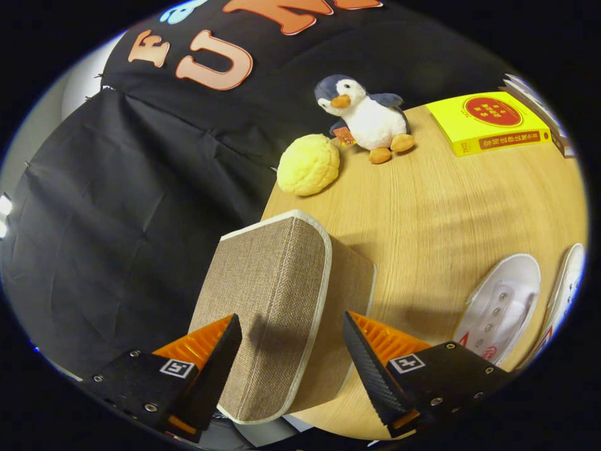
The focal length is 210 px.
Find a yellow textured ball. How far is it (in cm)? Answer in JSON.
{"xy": [311, 157], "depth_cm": 40.9}
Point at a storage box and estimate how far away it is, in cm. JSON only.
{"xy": [289, 277], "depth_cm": 16.5}
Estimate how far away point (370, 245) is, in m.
0.315
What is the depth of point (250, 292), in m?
0.185
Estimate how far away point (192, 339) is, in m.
0.099
